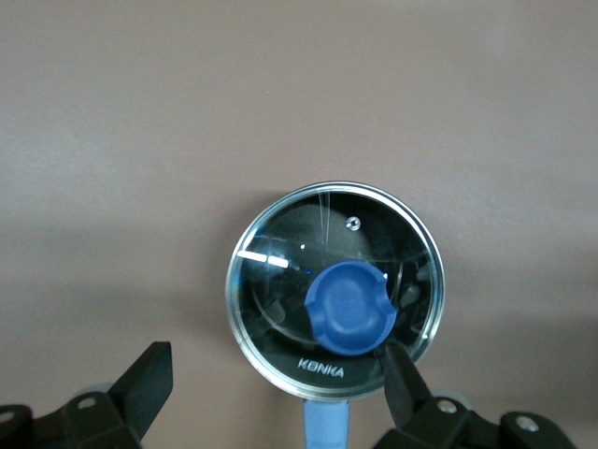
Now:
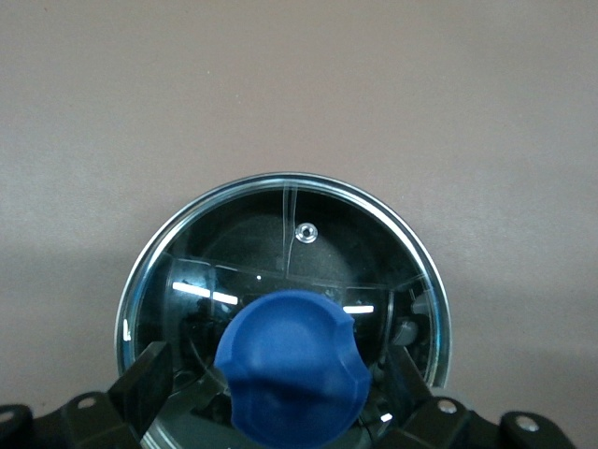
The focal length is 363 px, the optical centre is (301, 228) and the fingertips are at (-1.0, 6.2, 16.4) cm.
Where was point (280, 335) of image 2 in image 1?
[342, 288]
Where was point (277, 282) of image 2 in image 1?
[319, 255]
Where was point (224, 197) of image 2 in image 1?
[294, 199]
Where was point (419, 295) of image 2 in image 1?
[422, 266]
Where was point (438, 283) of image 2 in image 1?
[438, 259]
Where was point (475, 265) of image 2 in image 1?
[464, 244]
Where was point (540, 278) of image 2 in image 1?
[513, 255]
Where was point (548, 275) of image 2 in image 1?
[519, 253]
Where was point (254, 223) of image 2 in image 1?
[302, 210]
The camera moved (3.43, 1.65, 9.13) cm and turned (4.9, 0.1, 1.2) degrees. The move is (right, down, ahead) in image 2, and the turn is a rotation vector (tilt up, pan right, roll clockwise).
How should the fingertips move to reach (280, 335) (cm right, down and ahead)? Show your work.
In image 1: (342, 288)
Lens distortion: small
With the camera's turn undone = (342, 288) rotated by (-4.9, -0.1, -1.2) degrees = (344, 320)
Disparity in x = 344 − 280 = 64 px
Pixels from centre = 344 − 301 = 43 px
Depth = (focal length × move right − pixels from centre × move ahead) ÷ disparity = (363 × 3.43 − 43 × 9.13) ÷ 64 = (1245.09 − 392.59) ÷ 64 = 852.5 ÷ 64 = 13.3 cm
Right of the camera = (x − centre x) × depth ÷ focal length = (280 − 301) × 13.3 ÷ 363 = -0.8 cm
Down from the camera = (y − centre y) × depth ÷ focal length = (335 − 228) × 13.3 ÷ 363 = 3.9 cm
From the fingertips = (right, down, depth) − fingertips = (-0.8, 3.9, 13.3) − (-1.0, 6.2, 16.4) = (0.2, -2.3, -3.1) cm
Between the fingers? no
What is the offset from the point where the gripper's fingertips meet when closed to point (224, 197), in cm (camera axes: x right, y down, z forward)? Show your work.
In image 1: (294, 199)
Lens distortion: small
With the camera's turn undone = (294, 199) rotated by (-4.9, -0.1, -1.2) degrees = (293, 230)
Disparity in x = 293 − 224 = 69 px
Pixels from centre = 293 − 301 = -8 px
Depth = (focal length × move right − pixels from centre × move ahead) ÷ disparity = (363 × 3.43 − (-8) × 9.13) ÷ 69 = (1245.09 − (-73.04)) ÷ 69 = 1318.13 ÷ 69 = 19.1 cm
Right of the camera = (x − centre x) × depth ÷ focal length = (224 − 301) × 19.1 ÷ 363 = -4.1 cm
Down from the camera = (y − centre y) × depth ÷ focal length = (197 − 228) × 19.1 ÷ 363 = -1.6 cm
From the fingertips = (right, down, depth) − fingertips = (-4.1, -1.6, 19.1) − (-1.0, 6.2, 16.4) = (-3.1, -7.8, 2.7) cm
Between the fingers? no
